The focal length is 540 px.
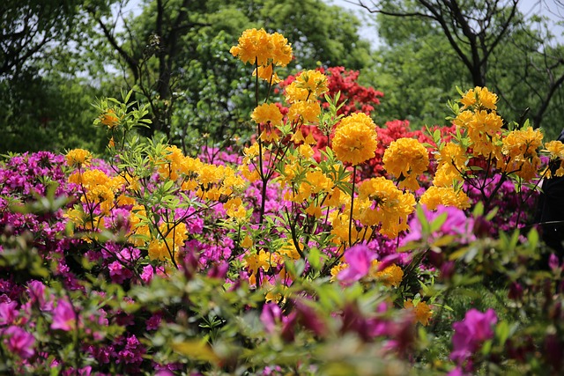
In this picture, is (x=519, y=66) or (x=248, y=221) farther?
(x=519, y=66)

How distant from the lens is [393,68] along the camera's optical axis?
1975 centimetres

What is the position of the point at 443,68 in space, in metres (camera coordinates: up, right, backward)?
(3.75, 5.06, -16.78)

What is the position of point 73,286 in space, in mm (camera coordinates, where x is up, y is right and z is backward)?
(-513, -1083, -2785)

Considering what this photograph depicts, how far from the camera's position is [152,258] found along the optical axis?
7.79 feet

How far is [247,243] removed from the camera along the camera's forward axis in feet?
8.05

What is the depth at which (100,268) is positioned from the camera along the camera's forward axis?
2.98 metres

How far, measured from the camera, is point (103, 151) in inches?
398

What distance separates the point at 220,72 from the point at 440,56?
7.46 meters

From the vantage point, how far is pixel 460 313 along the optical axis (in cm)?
427

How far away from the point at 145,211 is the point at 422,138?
4.30m

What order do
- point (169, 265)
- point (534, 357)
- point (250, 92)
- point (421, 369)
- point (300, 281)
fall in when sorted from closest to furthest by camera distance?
point (534, 357), point (421, 369), point (300, 281), point (169, 265), point (250, 92)

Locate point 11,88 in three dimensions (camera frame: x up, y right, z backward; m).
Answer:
(1.84, -4.99, -9.90)

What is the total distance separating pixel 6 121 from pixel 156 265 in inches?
336

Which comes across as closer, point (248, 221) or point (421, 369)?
point (421, 369)

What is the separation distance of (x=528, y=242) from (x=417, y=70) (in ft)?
57.2

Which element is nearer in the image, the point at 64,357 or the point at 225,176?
the point at 64,357

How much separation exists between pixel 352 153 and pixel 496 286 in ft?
13.5

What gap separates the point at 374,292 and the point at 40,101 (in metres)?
10.4

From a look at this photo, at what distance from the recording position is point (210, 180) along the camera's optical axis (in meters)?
2.58

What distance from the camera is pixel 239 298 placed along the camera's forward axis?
1229 millimetres

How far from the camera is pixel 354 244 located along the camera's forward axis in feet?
7.13

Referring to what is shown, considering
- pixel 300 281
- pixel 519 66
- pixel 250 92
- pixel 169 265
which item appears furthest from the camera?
pixel 519 66
